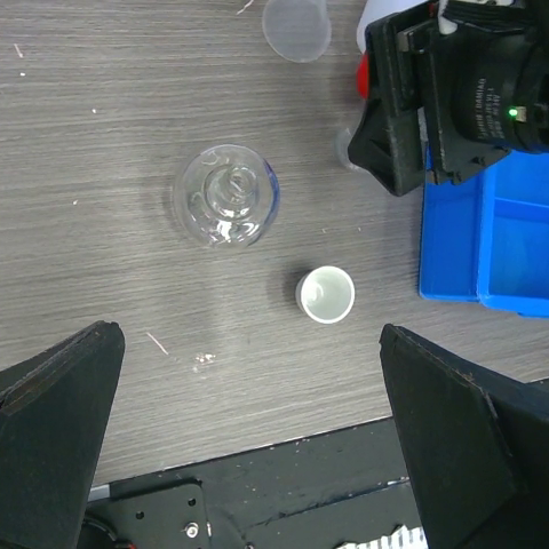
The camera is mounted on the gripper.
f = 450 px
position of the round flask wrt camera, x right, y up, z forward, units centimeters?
-2.4, 5.5, 30.9
